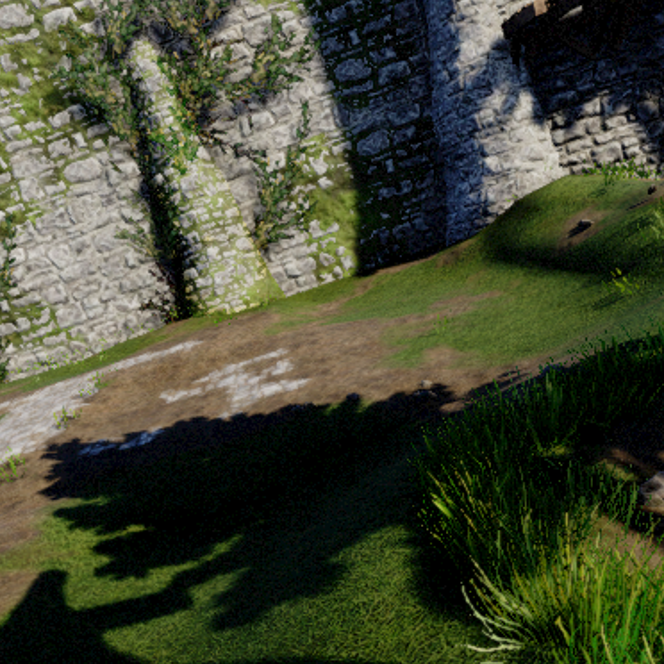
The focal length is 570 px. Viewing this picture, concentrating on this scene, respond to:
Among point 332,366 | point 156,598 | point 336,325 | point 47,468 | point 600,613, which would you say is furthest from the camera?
point 336,325

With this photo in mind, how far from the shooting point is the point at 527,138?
59.6ft

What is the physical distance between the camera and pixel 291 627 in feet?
12.0

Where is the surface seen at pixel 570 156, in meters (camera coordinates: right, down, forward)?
(7.41, -5.40, 19.00)

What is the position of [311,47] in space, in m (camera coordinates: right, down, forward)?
(-0.75, -9.40, 20.09)

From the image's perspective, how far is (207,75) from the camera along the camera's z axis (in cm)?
1972

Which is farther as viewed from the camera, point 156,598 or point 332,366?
point 332,366

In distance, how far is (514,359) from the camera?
377 inches

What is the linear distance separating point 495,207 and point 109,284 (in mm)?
13644

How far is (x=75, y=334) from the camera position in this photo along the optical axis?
2114cm

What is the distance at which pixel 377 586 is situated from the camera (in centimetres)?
365

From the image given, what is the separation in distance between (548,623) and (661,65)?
20.6 m

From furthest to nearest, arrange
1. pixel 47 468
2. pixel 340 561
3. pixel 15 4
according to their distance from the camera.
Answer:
pixel 15 4
pixel 47 468
pixel 340 561

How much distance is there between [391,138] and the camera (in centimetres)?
2114

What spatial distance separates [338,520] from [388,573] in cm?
173

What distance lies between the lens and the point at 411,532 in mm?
4275

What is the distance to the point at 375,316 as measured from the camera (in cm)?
1621

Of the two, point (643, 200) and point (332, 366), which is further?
point (643, 200)

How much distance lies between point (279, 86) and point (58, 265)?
33.0 ft

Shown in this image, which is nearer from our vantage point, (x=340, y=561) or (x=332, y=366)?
(x=340, y=561)

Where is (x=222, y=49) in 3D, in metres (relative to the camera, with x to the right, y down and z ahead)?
(-3.74, -9.39, 19.99)

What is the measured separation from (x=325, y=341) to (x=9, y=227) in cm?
1325

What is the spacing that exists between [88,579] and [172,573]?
1.04 meters
